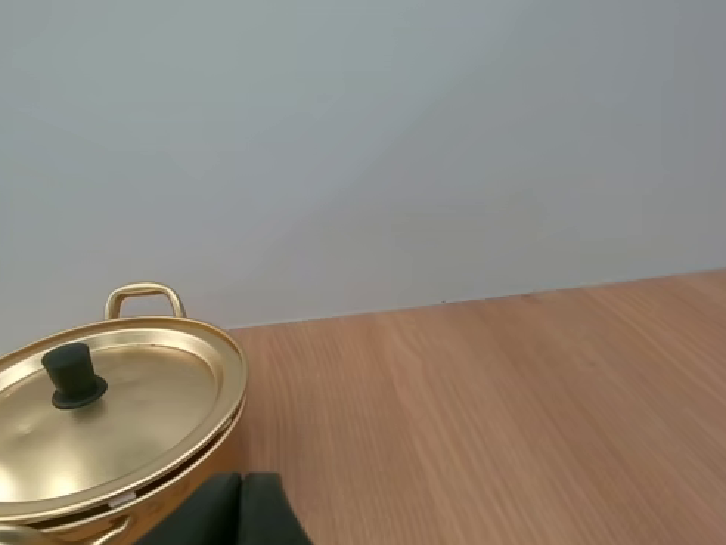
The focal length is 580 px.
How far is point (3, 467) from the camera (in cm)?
25.1
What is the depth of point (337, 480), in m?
0.325
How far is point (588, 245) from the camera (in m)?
0.478
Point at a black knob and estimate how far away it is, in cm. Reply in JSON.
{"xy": [73, 375], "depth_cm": 26.5}
